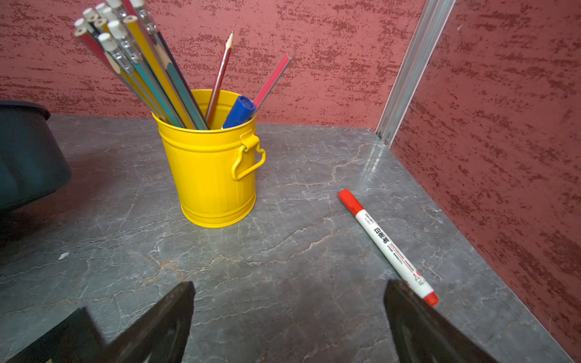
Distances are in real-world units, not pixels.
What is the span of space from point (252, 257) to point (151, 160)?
22.0cm

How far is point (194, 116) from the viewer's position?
0.566 feet

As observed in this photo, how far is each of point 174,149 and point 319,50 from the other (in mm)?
342

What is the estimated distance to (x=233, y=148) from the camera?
7.12 inches

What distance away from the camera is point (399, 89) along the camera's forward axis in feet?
1.447

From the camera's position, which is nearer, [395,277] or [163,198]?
[395,277]

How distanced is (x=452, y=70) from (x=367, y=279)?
1.208 ft

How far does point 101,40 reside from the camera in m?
0.111

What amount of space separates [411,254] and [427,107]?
0.301 meters

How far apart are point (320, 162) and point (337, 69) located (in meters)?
0.200

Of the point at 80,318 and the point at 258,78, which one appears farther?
the point at 258,78

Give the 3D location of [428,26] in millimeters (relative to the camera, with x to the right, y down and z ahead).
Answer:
(262, -259, 373)

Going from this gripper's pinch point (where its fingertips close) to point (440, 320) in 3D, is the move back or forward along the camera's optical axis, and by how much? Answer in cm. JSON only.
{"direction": "back", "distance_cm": 2.5}

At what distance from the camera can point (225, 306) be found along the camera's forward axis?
0.176 meters

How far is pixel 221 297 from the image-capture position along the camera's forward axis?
0.181 m

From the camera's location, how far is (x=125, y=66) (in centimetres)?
12.5

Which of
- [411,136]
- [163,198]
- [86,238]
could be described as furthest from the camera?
[411,136]

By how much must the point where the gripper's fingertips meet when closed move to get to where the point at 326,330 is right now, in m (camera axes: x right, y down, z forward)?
(0.033, 0.069, 0.076)

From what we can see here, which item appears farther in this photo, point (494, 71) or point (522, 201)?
point (494, 71)

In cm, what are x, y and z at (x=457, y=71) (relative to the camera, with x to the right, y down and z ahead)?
(29.0, -16.8, 34.5)

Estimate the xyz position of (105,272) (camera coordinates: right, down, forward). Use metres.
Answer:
(-0.164, 0.081, 0.185)

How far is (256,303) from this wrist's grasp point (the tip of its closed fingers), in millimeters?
104

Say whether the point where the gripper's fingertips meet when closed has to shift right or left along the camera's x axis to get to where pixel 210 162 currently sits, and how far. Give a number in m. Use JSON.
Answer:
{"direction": "left", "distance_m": 0.068}

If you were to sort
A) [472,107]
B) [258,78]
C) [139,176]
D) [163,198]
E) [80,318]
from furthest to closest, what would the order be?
1. [258,78]
2. [472,107]
3. [139,176]
4. [163,198]
5. [80,318]

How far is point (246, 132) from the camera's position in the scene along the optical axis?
7.13 inches

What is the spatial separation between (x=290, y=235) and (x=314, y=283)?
0.056 metres

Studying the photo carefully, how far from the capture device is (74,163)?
28.4cm
